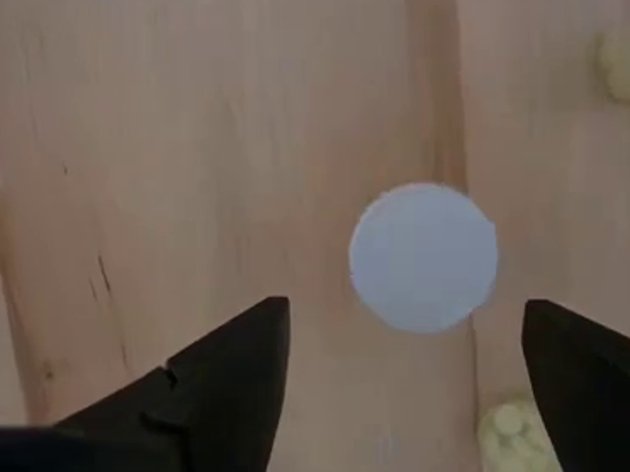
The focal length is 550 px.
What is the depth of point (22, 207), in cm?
16.3
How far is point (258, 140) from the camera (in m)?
0.16
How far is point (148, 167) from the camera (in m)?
0.16
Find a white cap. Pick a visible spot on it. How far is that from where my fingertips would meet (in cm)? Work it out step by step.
Where the fingertips would meet: at (414, 328), depth ≈ 11.0 cm
White cap: at (421, 250), depth ≈ 10.3 cm
Ahead = object depth − fingertip depth = 10.3 − 11.0 = -0.7 cm
Right of the fingertips ≈ 0.1 cm
Down from the fingertips ≈ -1.6 cm
Straight-line distance = √(ahead² + right² + down²) = √((-0.7)² + 0.1² + (-1.6)²) = 1.7 cm
